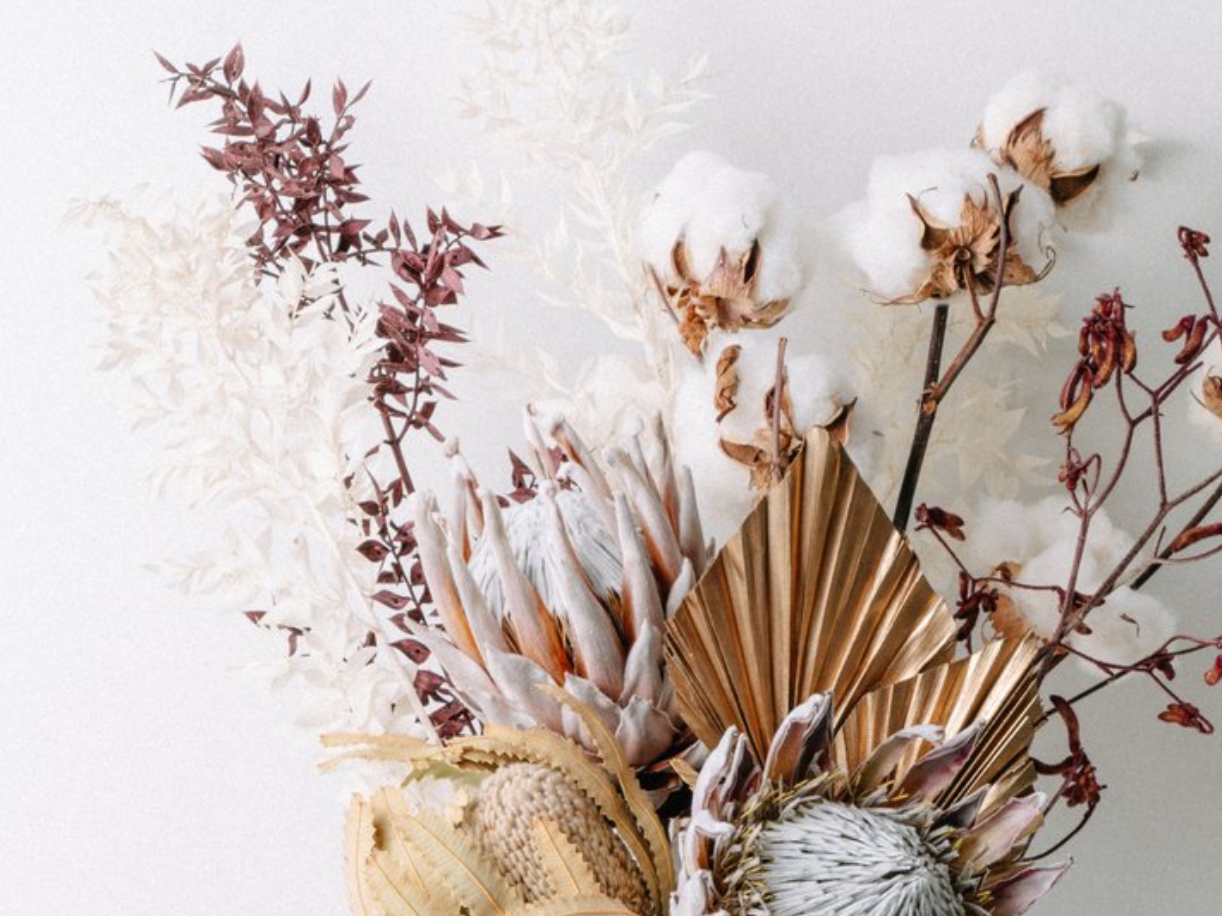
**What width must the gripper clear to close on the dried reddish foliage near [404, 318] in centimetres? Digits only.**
8

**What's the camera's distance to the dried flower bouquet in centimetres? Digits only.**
131

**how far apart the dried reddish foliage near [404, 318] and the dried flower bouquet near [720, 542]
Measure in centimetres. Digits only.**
14

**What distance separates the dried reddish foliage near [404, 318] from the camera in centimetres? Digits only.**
127

